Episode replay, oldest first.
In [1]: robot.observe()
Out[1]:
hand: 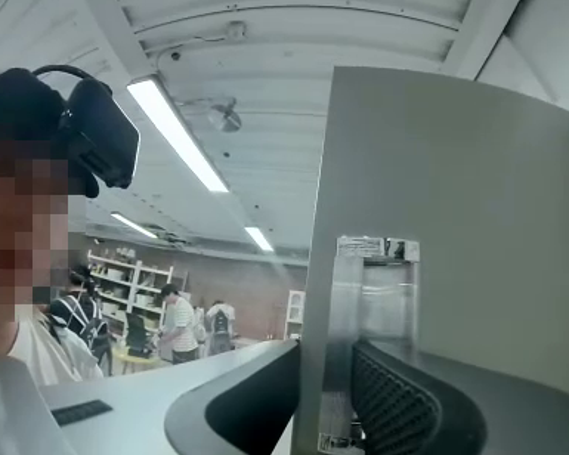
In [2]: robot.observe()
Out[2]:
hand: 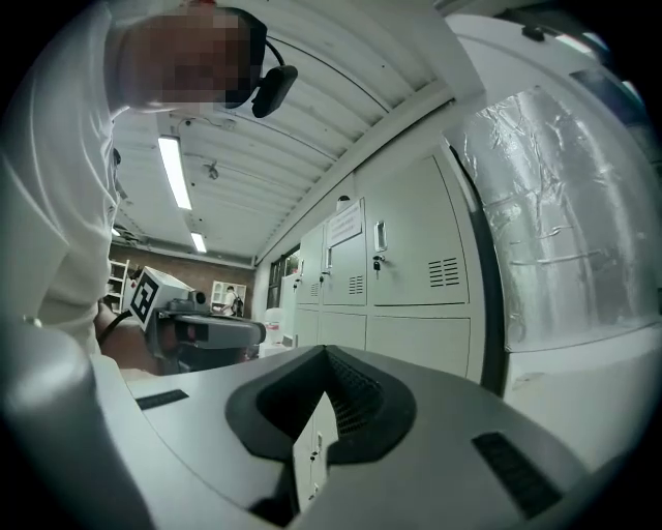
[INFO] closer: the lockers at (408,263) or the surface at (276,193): lockers at (408,263)
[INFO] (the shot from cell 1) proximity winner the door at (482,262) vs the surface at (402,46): door at (482,262)
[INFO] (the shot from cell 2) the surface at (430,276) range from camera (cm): 33.5
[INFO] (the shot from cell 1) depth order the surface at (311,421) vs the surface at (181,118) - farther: surface at (181,118)
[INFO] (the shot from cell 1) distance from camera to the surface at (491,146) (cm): 9.5
